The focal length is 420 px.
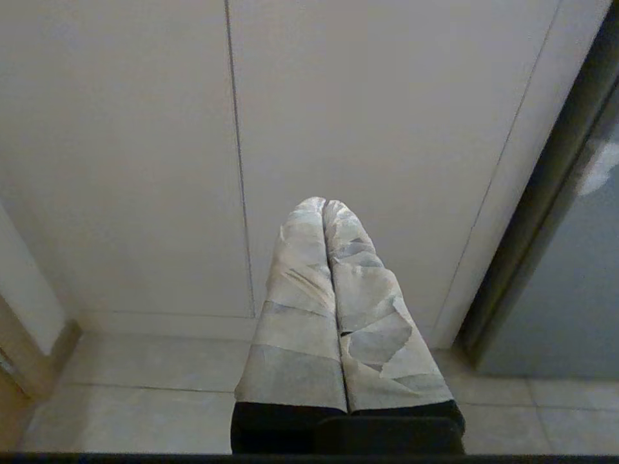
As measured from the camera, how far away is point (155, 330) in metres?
1.244

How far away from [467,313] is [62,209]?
107.7 cm

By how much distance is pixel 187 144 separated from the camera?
812 millimetres

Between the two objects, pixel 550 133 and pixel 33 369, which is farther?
pixel 33 369

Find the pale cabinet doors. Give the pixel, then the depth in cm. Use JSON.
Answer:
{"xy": [362, 129], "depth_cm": 78.7}

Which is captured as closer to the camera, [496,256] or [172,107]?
[172,107]

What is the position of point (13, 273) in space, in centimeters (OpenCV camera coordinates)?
(-71.8, 10.1, 96.8)

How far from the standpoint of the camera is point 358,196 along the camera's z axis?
89.1 centimetres

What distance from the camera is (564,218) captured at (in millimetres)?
809

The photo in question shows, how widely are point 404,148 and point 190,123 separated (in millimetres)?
410

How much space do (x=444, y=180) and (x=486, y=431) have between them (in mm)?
653

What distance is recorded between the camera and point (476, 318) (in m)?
1.136

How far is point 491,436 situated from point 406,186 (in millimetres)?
671

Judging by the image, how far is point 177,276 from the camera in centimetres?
107.7

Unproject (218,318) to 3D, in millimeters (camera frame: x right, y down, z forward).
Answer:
(-262, 249, 1194)

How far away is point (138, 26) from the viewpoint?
2.181 ft

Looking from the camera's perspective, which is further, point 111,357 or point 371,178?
point 111,357

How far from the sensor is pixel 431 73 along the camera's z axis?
2.350 ft
